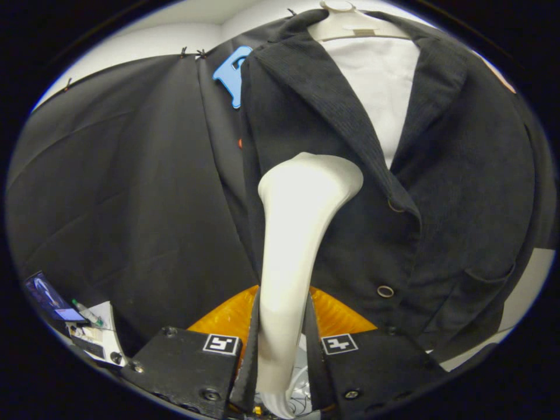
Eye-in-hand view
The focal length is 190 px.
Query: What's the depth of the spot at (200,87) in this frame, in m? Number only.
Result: 0.592
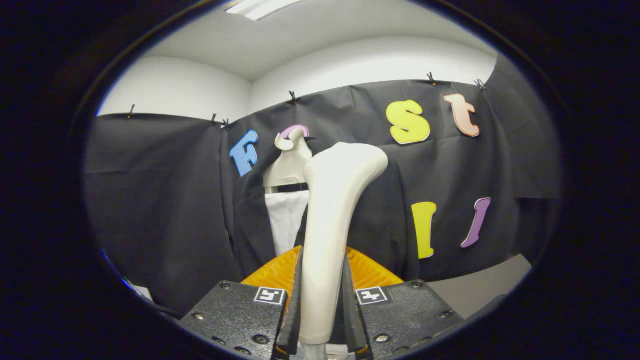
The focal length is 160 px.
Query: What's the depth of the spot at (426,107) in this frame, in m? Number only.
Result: 0.569
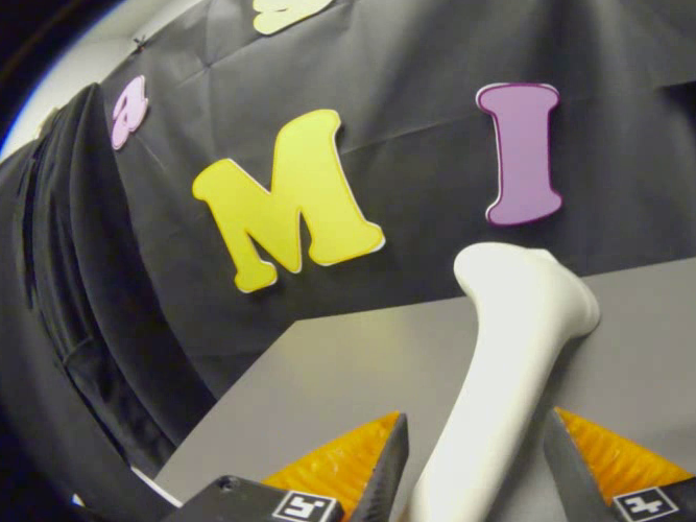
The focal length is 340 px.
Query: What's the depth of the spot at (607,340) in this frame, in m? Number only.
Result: 0.153
